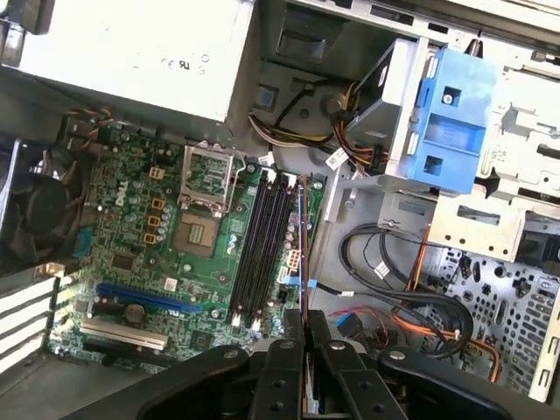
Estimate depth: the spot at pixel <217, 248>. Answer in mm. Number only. 362
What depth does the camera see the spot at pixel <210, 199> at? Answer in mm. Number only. 354
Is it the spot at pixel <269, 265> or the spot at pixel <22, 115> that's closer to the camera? spot at pixel <22, 115>
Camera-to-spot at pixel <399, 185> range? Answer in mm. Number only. 242
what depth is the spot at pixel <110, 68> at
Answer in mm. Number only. 211
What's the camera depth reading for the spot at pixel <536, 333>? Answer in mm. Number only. 240
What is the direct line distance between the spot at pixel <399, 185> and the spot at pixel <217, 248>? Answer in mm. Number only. 200
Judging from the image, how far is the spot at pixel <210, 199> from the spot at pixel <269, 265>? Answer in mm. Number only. 90
